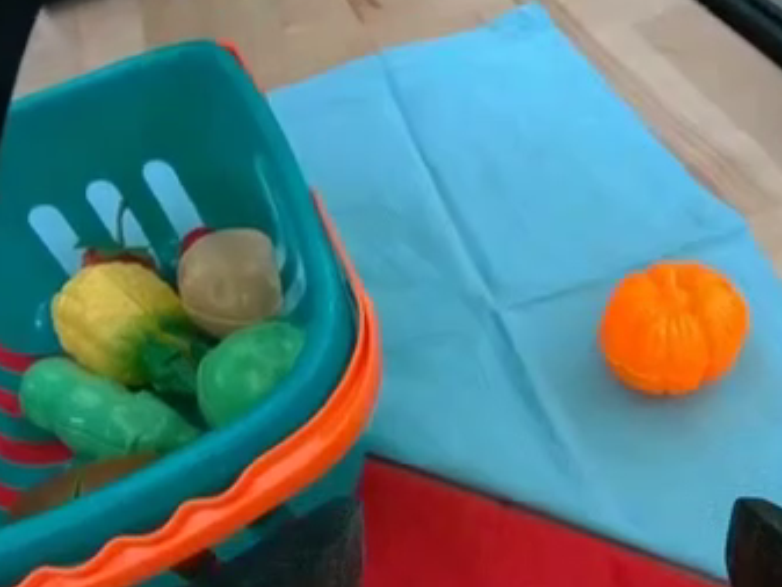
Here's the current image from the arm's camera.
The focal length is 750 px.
Question: Were the photo reflected across its horizontal midline, where would the produce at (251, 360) end up, left or right?
A. left B. right
Answer: A.

Question: To correct an aim that landed on the orange ribbed toy fruit at (674, 328) when the produce was the target, which way in the image should it move, left or right?
A. right B. left
Answer: B.

Question: Which way must the camera pan, left or right, for the orange ribbed toy fruit at (674, 328) to arrive at the middle of the frame?
A. right B. left
Answer: A.

